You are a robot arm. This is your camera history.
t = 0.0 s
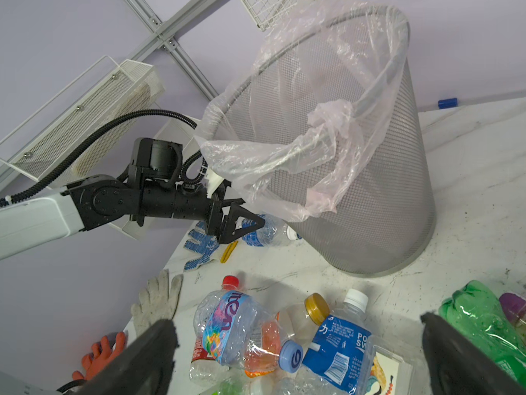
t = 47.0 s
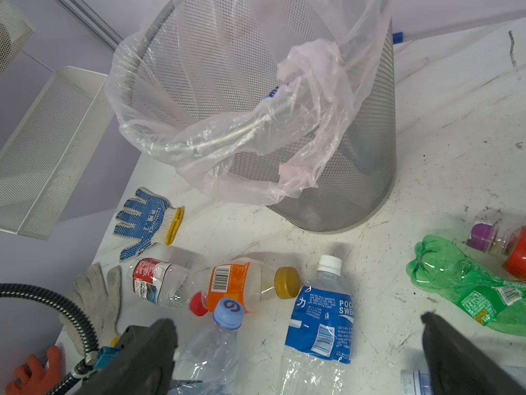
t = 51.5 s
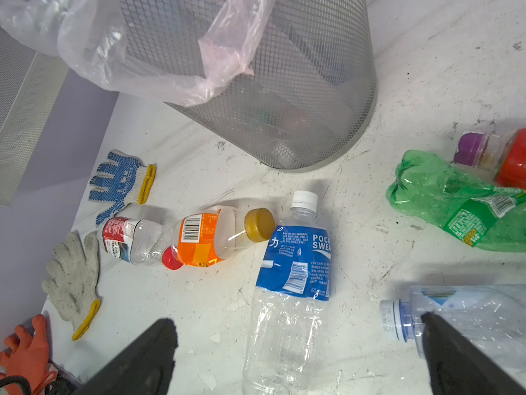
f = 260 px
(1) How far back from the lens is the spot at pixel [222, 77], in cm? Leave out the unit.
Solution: 15.9
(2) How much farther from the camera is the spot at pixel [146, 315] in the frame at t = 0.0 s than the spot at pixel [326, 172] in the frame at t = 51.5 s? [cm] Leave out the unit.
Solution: 36.5
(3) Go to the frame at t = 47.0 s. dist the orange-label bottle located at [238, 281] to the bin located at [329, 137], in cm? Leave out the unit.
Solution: 28.3
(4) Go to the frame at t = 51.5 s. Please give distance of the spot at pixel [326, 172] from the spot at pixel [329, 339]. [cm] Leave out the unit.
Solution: 18.7
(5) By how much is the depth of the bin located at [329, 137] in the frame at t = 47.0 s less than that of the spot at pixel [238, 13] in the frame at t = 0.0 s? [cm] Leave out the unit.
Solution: 43.1
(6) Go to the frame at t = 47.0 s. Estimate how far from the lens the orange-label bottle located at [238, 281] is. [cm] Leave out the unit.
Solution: 39.9
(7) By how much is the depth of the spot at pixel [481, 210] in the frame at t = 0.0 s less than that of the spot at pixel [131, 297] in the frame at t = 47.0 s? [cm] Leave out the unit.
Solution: 22.9
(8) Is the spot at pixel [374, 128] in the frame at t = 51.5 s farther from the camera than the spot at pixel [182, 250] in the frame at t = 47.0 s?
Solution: Nope.
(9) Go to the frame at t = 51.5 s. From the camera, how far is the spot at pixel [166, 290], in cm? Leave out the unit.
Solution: 44.3
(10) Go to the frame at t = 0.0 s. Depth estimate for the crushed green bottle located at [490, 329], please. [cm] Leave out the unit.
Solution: 23.2
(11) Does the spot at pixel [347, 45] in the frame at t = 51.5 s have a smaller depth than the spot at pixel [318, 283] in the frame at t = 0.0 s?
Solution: Yep.
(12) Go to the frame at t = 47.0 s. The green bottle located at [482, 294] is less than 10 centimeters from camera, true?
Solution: Nope.
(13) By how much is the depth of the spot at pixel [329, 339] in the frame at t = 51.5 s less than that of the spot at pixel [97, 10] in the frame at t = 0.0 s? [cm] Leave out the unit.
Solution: 40.2
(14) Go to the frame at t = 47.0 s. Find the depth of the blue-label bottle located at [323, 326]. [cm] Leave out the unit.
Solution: 31.0
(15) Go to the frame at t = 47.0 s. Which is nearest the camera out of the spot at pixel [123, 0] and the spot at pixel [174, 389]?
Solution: spot at pixel [174, 389]
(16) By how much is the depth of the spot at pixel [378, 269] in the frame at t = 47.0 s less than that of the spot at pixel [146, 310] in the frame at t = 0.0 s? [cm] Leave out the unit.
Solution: 37.6
